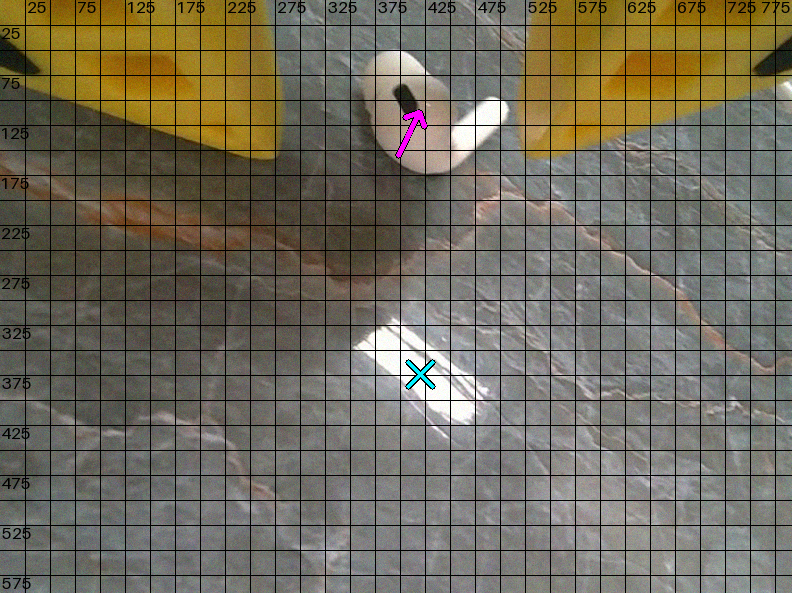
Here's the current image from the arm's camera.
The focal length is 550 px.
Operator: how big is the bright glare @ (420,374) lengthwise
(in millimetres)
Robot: 24 mm
